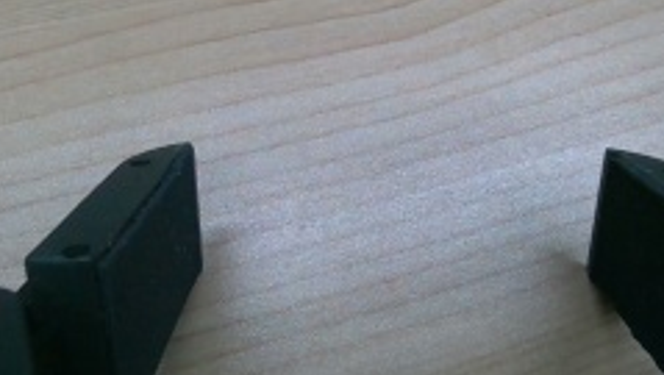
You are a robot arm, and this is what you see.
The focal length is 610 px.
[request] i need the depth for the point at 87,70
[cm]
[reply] Around 12.7 cm.
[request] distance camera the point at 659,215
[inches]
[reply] Around 2.8 in.
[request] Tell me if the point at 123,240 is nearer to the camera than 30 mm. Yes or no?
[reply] No.
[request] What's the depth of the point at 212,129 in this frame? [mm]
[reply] Around 121 mm.
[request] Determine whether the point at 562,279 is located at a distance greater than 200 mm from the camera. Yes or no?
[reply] No.
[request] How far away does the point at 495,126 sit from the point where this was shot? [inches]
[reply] Around 4.8 in.
